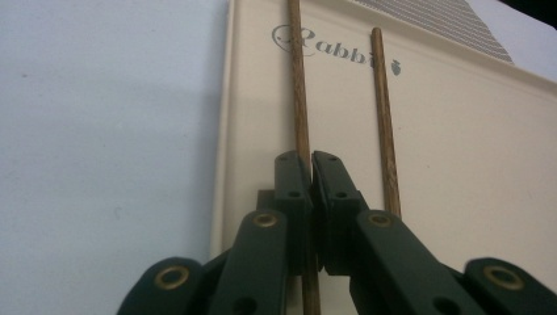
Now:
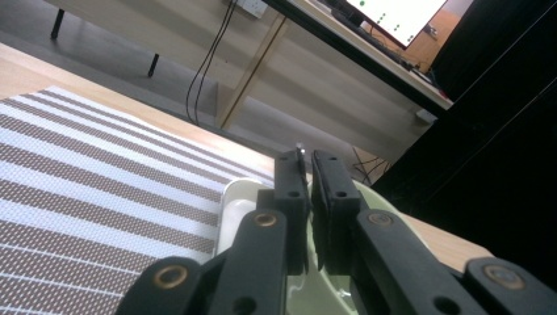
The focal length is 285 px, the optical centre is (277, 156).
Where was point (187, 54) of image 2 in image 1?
out of view
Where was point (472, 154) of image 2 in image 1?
out of view
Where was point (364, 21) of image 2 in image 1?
out of view
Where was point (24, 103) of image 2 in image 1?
out of view
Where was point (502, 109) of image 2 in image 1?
out of view
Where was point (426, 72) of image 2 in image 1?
out of view
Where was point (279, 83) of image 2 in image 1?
out of view
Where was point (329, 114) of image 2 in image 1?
out of view
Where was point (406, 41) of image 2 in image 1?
out of view
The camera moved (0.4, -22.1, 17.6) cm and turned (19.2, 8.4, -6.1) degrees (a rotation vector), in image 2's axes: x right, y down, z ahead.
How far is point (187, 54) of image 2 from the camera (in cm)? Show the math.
In image 1: out of view, so can't triangulate
Estimated depth ~ 117.2 cm
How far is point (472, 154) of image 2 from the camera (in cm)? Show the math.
In image 1: out of view, so can't triangulate
Estimated depth ~ 120.8 cm
